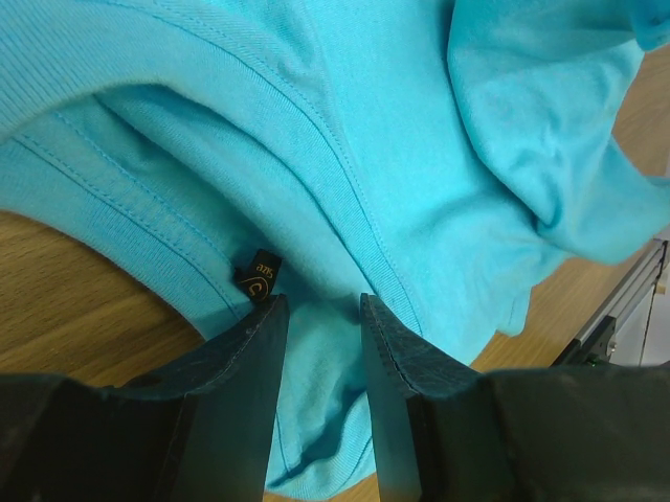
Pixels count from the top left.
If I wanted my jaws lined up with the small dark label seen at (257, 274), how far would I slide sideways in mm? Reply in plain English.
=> 20 millimeters left, more or less.
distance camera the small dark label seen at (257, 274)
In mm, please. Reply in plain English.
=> Looks like 132 millimeters.
